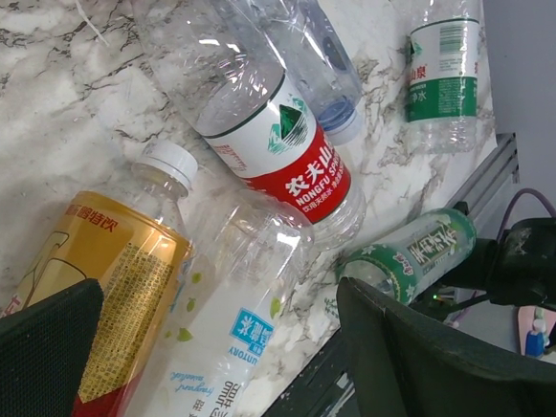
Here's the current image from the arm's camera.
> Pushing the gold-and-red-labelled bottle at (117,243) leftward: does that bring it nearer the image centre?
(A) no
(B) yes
A
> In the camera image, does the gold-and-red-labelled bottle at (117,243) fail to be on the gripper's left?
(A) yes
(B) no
B
